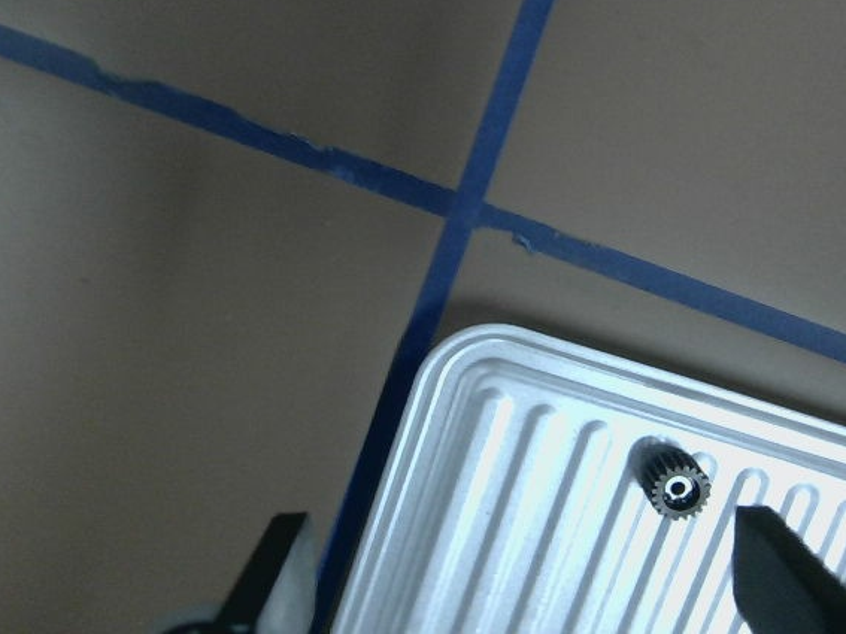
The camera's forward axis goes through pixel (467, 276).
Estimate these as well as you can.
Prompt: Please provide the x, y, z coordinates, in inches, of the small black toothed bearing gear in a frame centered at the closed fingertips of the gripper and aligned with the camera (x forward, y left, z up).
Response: 3.3, -2.4, -0.6

